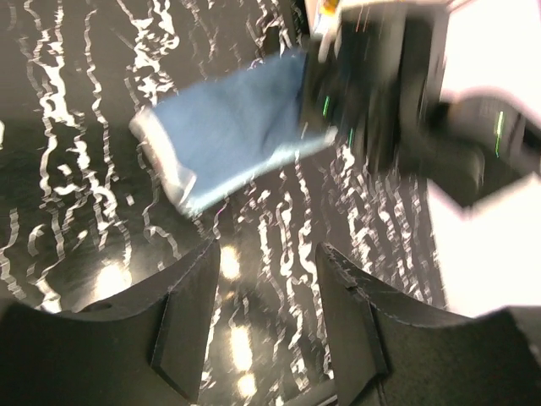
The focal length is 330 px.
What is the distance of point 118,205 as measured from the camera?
1.170ft

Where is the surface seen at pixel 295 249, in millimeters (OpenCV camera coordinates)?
(35, 64, 496)

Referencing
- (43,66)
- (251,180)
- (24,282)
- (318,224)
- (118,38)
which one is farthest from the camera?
(318,224)

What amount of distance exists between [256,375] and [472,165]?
1.178 ft

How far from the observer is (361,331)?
7.0cm

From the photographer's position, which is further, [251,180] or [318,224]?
[318,224]

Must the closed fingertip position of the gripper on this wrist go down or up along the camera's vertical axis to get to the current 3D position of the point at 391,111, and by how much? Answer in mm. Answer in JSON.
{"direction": "up", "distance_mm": 89}

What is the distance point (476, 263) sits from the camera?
0.737m

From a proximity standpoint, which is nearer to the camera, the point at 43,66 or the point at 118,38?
the point at 43,66

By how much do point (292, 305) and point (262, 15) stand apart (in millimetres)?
455

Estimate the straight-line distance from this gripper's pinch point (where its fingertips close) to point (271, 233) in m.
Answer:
0.324

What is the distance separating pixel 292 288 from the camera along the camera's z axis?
482 mm

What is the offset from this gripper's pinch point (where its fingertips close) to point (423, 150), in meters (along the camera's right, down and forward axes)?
(0.107, -0.058, 0.080)

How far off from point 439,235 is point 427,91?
0.617 metres

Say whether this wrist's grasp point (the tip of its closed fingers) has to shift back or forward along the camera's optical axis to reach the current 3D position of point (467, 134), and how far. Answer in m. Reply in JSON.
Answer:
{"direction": "forward", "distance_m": 0.062}

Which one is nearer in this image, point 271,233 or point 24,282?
point 24,282

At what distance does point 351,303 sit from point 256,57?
1.628 feet

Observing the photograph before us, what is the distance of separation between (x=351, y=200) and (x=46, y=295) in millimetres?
461

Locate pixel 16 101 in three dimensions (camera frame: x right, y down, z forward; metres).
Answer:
(-0.246, -0.101, 0.315)

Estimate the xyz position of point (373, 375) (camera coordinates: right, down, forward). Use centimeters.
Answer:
(1.9, 3.2, 6.2)

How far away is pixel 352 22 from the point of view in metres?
0.224

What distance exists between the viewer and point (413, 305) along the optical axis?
76 mm

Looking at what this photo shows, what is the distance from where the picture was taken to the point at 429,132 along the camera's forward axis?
0.227 m

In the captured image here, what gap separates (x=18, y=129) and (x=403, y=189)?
2.124 feet

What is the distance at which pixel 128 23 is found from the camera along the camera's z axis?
0.392 m

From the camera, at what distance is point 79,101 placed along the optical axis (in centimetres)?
34.8

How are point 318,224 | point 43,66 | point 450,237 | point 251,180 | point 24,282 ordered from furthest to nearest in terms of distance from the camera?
point 450,237, point 318,224, point 251,180, point 43,66, point 24,282
